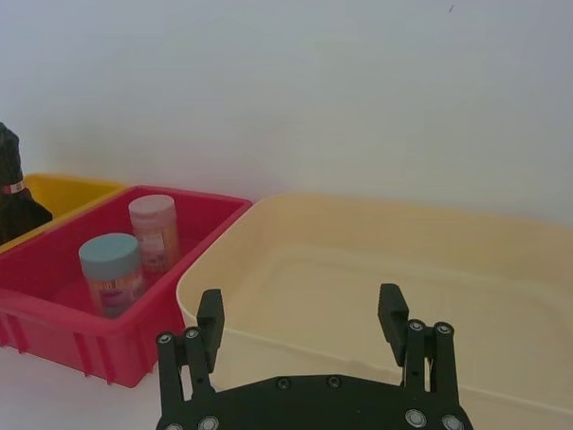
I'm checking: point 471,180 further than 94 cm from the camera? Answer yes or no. No.
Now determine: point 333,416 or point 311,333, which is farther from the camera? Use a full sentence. Between point 333,416 and point 311,333, the more distant from the lens is point 311,333.
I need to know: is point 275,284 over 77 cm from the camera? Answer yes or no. No.
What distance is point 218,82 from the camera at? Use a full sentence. The range from the camera to point 218,82 is 43.9 cm.
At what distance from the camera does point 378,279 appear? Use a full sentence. The depth of point 378,279 is 42.5 cm.
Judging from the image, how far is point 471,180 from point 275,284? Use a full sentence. The actual distance between point 471,180 and point 275,284 is close to 24.3 cm.
